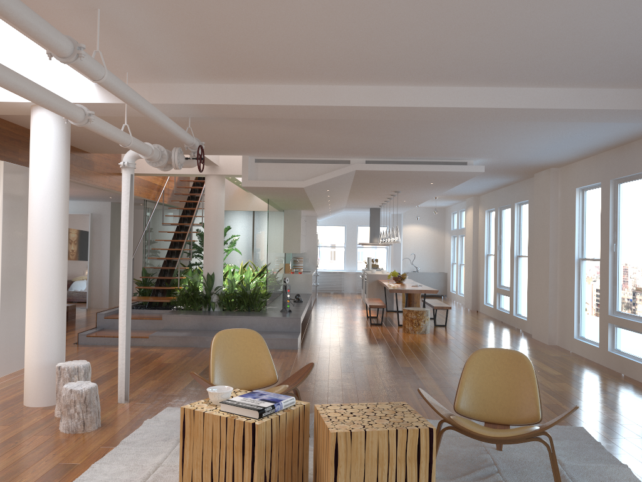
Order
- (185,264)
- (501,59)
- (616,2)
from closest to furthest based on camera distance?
(616,2) < (501,59) < (185,264)

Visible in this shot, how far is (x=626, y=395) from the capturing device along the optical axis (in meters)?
5.59

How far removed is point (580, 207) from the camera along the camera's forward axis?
7.89 m

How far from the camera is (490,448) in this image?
397 centimetres

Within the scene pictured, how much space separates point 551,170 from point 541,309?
218cm

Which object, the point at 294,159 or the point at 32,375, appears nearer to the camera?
the point at 32,375

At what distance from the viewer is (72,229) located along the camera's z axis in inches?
481

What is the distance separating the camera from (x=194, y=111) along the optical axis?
16.4ft

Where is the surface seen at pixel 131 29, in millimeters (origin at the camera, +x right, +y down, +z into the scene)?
(-1217, -1353, 3567)

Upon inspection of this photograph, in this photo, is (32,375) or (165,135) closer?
(32,375)

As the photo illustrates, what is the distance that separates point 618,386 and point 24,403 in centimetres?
586

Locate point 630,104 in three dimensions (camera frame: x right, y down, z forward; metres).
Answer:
(2.59, -1.14, 4.65)

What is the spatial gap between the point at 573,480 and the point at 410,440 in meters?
1.37

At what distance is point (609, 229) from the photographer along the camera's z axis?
6929mm

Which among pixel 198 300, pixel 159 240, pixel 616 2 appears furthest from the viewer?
pixel 159 240

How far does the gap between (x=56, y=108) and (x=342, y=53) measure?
6.25ft

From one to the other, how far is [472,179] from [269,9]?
7.45 m

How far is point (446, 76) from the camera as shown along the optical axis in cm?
442

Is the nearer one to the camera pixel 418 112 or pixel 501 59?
pixel 501 59

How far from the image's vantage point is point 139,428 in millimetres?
4281

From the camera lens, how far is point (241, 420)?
9.47 ft

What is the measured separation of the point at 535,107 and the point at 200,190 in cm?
865

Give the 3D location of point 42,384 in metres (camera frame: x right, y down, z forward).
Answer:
(-2.41, 1.24, 4.82)
